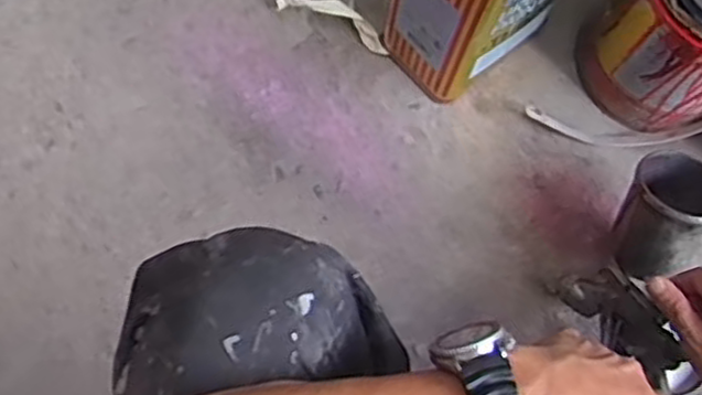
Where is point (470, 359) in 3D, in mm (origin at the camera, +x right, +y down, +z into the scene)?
(59, 79, 389)

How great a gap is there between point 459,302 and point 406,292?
2.04 inches

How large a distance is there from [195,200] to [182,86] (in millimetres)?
118

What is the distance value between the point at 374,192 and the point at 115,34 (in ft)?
1.031

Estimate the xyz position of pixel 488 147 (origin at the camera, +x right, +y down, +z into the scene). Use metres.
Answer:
(0.138, -0.050, 0.773)

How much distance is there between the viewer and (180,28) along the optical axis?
2.692ft

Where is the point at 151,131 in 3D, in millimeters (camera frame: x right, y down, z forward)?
(-198, -67, 811)

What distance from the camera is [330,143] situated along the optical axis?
0.786 meters

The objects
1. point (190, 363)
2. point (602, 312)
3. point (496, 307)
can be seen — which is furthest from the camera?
point (496, 307)

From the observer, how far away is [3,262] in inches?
31.51

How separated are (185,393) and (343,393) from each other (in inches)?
3.24

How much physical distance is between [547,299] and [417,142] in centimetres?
19.6

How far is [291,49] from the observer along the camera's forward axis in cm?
80.5

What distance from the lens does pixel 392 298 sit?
0.765 metres

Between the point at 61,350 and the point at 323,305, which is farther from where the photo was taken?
the point at 61,350

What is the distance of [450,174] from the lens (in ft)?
2.525

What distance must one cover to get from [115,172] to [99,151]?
2.7cm

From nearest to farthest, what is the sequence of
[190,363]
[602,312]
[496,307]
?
1. [190,363]
2. [602,312]
3. [496,307]

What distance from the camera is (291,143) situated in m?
0.790

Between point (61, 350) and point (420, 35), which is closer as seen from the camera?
point (420, 35)

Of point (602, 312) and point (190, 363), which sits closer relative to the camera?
point (190, 363)

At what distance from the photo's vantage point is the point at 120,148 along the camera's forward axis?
812mm

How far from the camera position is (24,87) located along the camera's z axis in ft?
2.718
